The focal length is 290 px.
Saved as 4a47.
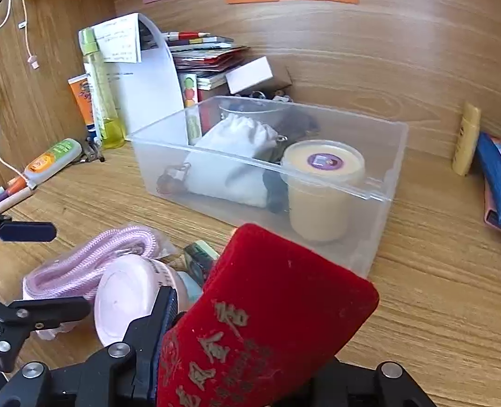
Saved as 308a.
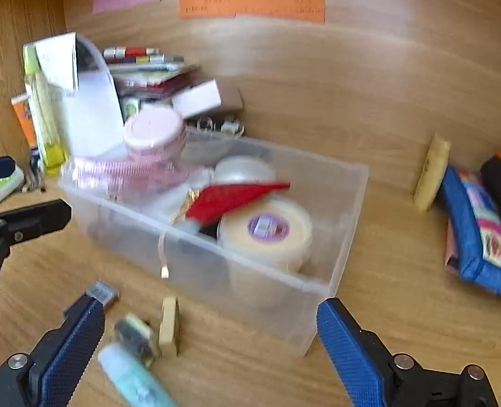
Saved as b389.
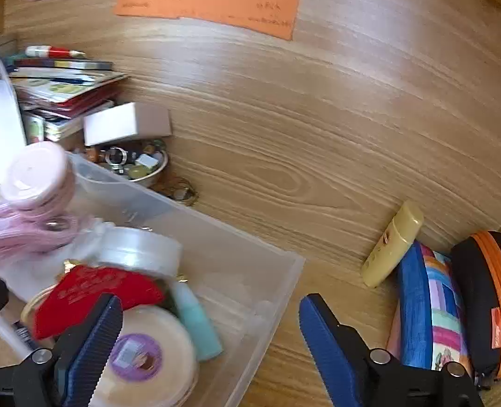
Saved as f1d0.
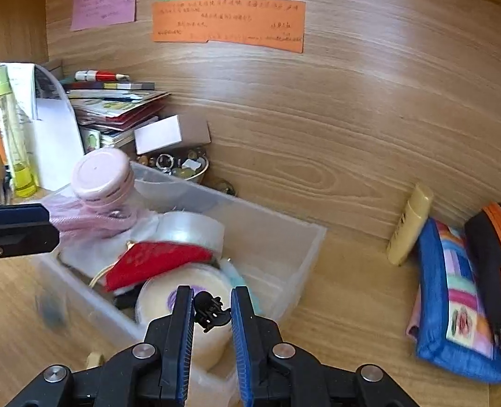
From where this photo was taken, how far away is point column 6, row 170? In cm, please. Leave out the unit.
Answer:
38.0
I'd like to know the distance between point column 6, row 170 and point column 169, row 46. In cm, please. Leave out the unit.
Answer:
36.5
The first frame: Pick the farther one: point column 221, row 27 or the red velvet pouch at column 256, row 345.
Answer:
point column 221, row 27
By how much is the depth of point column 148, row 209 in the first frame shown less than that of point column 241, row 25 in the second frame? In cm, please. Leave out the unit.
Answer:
5.0
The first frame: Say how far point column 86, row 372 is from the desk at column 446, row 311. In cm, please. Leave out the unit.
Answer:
23.1
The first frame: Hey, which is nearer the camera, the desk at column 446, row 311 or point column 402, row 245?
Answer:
desk at column 446, row 311
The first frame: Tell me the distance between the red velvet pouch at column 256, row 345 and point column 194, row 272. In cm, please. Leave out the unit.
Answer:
15.0
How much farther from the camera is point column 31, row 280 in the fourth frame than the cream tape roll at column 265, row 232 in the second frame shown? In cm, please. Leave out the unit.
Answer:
3.9
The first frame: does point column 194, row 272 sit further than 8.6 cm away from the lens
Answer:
Yes.
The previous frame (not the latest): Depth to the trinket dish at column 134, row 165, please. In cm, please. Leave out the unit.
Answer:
28.9
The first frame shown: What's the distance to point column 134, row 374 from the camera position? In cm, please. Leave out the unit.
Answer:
6.4
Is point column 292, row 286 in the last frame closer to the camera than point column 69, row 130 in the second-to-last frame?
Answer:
Yes.
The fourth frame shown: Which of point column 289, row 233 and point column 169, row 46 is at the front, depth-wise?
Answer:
point column 289, row 233
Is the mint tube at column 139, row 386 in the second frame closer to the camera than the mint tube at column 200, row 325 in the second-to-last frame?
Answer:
Yes.
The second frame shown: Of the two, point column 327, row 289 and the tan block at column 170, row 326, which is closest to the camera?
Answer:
point column 327, row 289
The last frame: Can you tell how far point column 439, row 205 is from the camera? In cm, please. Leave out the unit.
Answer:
31.6
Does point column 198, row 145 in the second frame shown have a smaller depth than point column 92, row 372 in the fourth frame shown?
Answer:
No.
